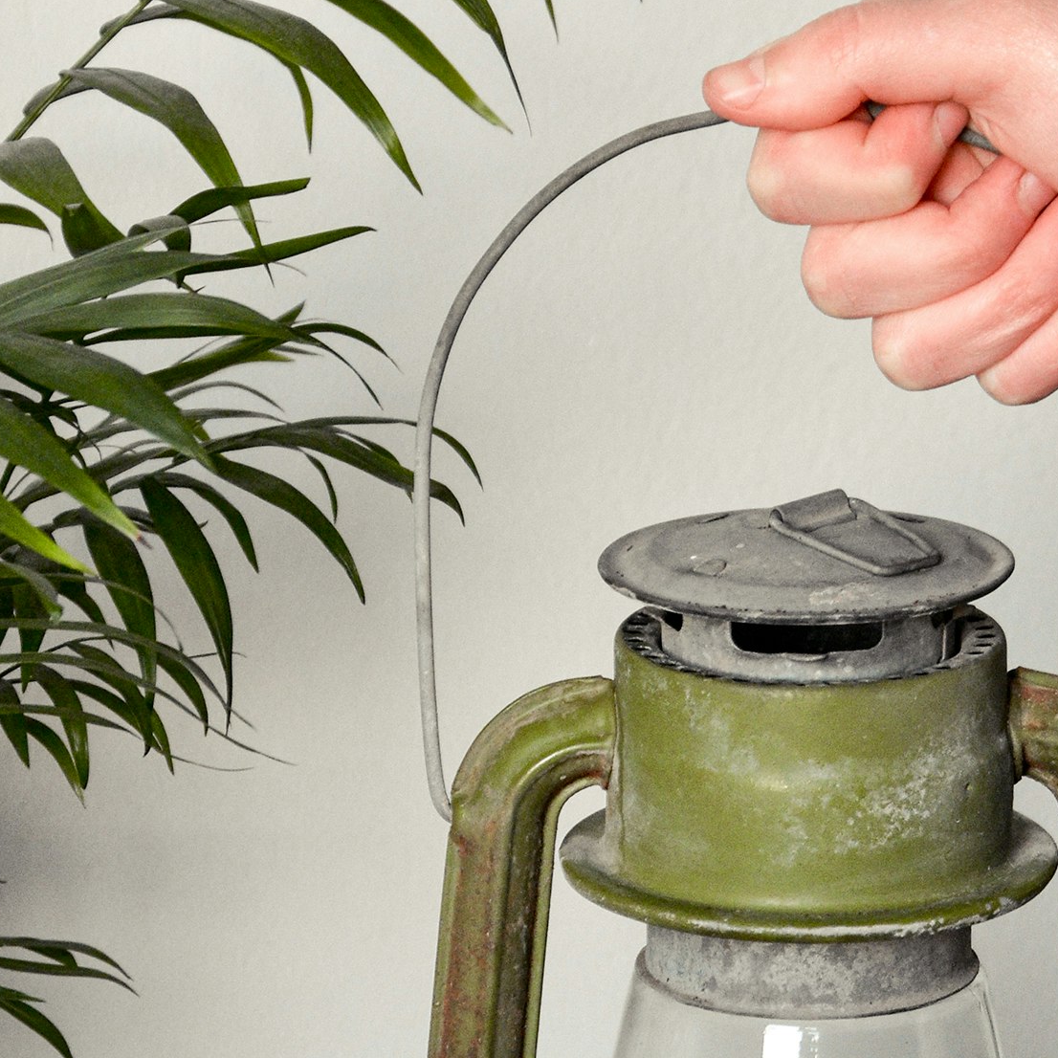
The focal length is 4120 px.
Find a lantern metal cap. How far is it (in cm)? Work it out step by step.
Pixel: (807, 562)
Endpoints: (599, 562), (1010, 562)
Apparent span = 1010 - 599 = 411 px
True span ≈ 7.4 cm
Depth = focal length * true span / apparent span = 4120 * 7.4 / 411 = 74.2 cm
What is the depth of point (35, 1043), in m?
0.940
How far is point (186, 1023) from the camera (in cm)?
96.9
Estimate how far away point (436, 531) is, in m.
0.971
